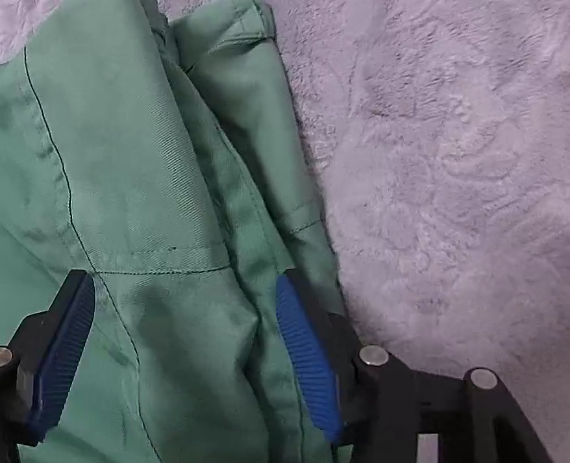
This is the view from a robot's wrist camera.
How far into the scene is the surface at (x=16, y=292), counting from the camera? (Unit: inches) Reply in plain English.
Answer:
The surface at (x=16, y=292) appears at a camera distance of 6.8 inches.
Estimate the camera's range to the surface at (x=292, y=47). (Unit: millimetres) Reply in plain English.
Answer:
The z-distance from the camera to the surface at (x=292, y=47) is 148 millimetres.
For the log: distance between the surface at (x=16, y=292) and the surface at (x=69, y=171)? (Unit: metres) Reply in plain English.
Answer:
Straight-line distance, the surface at (x=16, y=292) to the surface at (x=69, y=171): 0.086 metres.
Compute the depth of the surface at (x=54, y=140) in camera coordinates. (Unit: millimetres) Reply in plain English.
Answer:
In this image, the depth of the surface at (x=54, y=140) is roughly 143 millimetres.
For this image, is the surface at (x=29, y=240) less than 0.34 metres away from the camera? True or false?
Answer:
True
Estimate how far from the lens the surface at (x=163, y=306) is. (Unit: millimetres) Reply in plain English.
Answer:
The z-distance from the camera to the surface at (x=163, y=306) is 125 millimetres.
